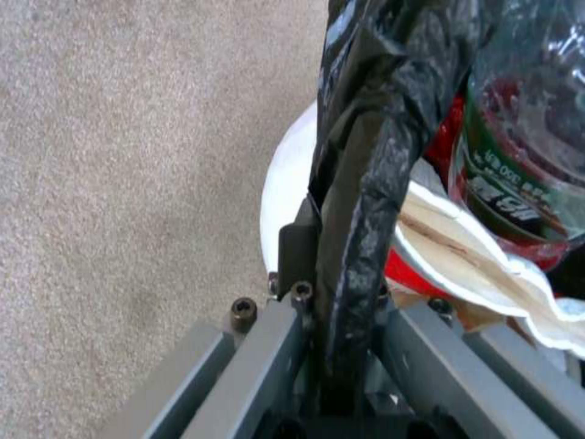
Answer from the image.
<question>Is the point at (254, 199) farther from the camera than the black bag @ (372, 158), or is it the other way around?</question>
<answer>the point at (254, 199)</answer>
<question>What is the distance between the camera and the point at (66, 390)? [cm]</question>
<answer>around 30.5 centimetres</answer>
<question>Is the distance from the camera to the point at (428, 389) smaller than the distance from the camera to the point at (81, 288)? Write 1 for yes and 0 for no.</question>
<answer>1</answer>
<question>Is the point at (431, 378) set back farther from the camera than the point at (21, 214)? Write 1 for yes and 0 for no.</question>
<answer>0</answer>
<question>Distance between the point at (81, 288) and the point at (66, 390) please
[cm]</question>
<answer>around 8.0 centimetres</answer>
